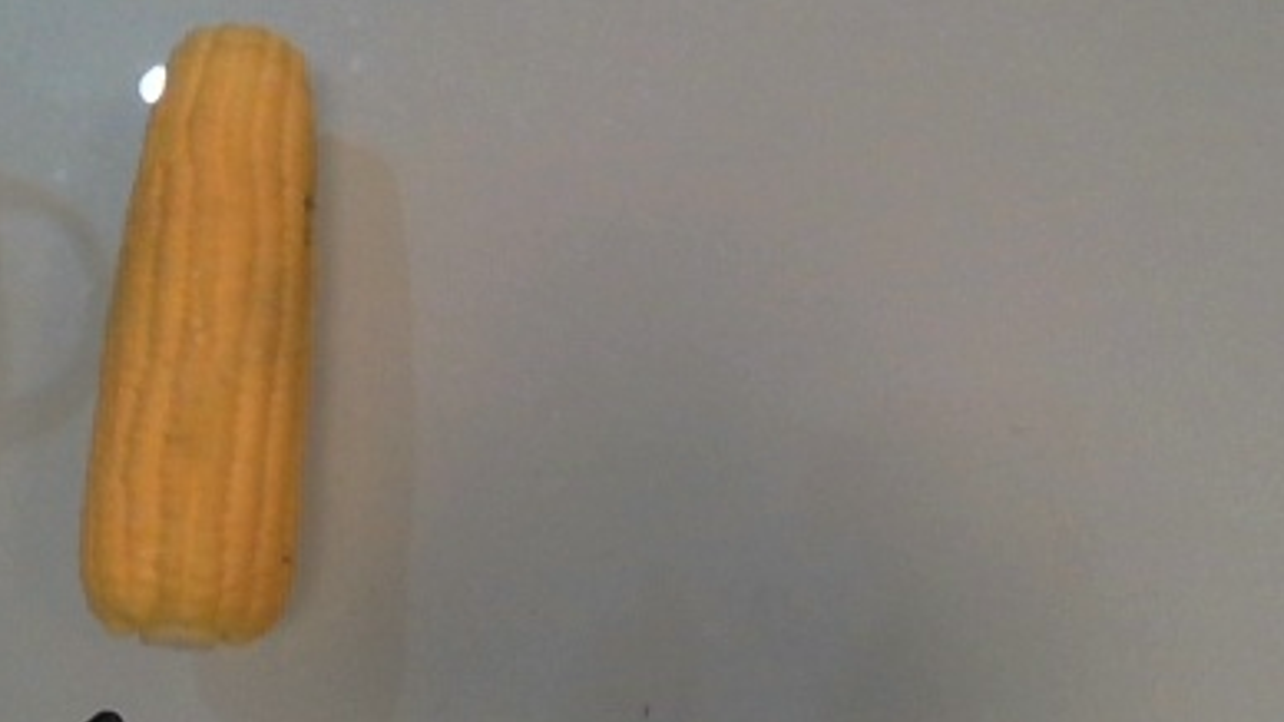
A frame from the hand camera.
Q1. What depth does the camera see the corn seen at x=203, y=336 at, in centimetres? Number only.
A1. 30.6

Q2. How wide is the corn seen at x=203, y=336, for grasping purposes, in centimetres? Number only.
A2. 4.8

